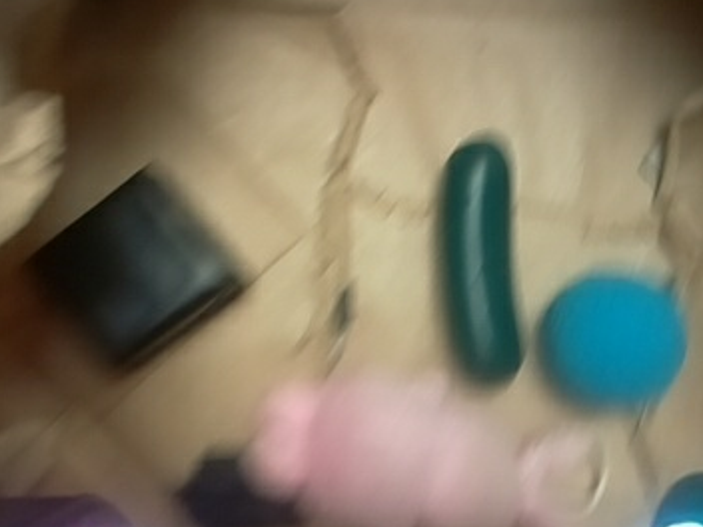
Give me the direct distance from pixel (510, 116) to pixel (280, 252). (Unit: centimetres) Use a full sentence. In the real scene, pixel (510, 116) and pixel (280, 252) are separated by 8.8 cm, point to point.
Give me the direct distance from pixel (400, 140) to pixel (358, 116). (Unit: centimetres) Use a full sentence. In the real scene, pixel (400, 140) and pixel (358, 116) are separated by 1.6 cm, point to point.
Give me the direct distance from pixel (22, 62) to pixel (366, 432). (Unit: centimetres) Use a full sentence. In the real scene, pixel (22, 62) and pixel (366, 432) are separated by 12.6 cm, point to point.
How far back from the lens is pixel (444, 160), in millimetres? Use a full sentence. Along the camera's viewing axis, pixel (444, 160) is 218 mm out.
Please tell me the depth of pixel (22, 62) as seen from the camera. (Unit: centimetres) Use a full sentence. From where the picture was taken, pixel (22, 62) is about 13.7 cm away.
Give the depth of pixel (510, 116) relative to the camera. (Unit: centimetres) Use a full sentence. The depth of pixel (510, 116) is 22.0 cm.
